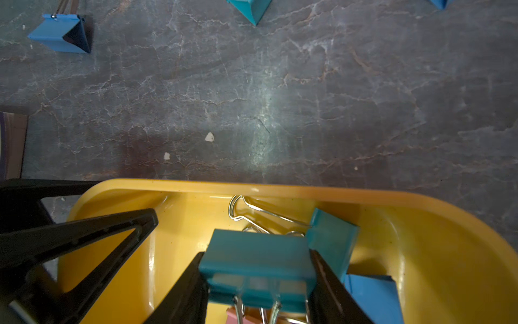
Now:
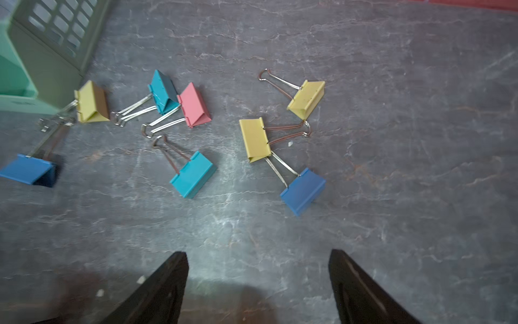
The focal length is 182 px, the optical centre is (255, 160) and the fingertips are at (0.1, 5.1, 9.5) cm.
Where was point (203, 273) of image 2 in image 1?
[288, 119]
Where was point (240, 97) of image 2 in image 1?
out of view
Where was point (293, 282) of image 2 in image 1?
[438, 112]
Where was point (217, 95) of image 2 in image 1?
out of view
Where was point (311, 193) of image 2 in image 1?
out of view
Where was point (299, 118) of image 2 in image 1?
out of view
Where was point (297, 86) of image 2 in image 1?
out of view
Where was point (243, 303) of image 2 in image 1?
[353, 149]
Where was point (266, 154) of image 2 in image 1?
out of view
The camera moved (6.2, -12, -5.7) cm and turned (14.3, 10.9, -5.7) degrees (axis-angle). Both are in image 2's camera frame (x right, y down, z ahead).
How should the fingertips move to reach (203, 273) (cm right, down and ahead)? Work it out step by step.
Match in image 1: (288, 119)
Lens distortion: small, but non-square pixels can throw off triangulation
Estimated depth ≈ 22.0 cm
Right of the camera ≈ -6.3 cm
Down from the camera ≈ 12.8 cm
From the fingertips = (right, down, depth) - fingertips = (-6.3, 12.8, 22.0) - (0.1, 5.1, 9.5) = (-6.4, 7.7, 12.5) cm
Between the fingers? no
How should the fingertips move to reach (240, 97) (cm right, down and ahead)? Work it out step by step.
Match in image 1: out of view, so can't triangulate
Estimated depth ≈ 27.2 cm
Right of the camera ≈ -2.2 cm
Down from the camera ≈ -8.7 cm
From the fingertips = (right, down, depth) - fingertips = (-2.2, -8.7, 27.2) - (0.1, 5.1, 9.5) = (-2.3, -13.8, 17.7) cm
Between the fingers? no
